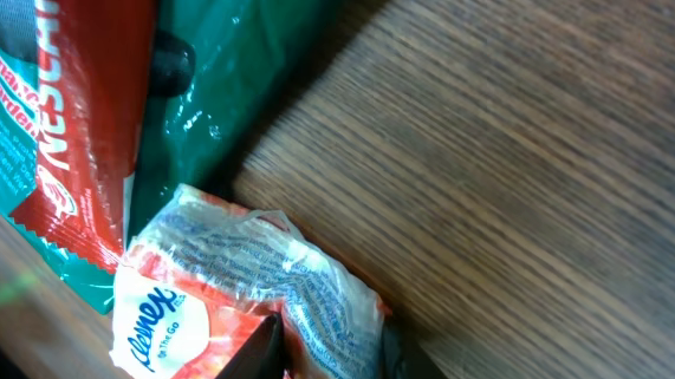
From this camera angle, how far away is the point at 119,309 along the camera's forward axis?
88mm

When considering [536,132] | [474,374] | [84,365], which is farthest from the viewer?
[84,365]

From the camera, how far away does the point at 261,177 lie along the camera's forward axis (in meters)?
0.098

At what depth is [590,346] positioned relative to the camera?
0.250 ft

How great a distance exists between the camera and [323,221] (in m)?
0.094

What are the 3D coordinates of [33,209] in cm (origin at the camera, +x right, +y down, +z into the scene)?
(-8.4, 0.6, 10.4)

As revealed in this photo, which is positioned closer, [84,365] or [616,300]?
[616,300]

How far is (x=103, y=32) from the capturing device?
7.3cm

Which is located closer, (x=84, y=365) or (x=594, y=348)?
(x=594, y=348)

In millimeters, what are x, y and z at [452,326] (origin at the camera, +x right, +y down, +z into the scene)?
(26, 32, 88)

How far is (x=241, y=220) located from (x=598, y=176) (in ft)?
0.233

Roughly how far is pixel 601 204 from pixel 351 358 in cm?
5.5

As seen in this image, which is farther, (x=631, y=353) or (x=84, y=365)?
(x=84, y=365)

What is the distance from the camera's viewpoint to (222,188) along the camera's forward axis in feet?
0.343

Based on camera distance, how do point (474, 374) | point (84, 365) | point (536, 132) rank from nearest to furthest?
1. point (536, 132)
2. point (474, 374)
3. point (84, 365)

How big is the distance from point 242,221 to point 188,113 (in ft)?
0.086

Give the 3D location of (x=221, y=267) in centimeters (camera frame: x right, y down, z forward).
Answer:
(-2.5, 1.7, 8.2)

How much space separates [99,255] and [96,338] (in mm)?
99

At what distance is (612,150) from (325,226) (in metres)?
0.059

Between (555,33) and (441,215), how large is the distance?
1.50 inches

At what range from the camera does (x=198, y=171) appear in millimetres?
88

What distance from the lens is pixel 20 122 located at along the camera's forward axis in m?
0.110

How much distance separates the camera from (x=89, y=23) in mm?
72
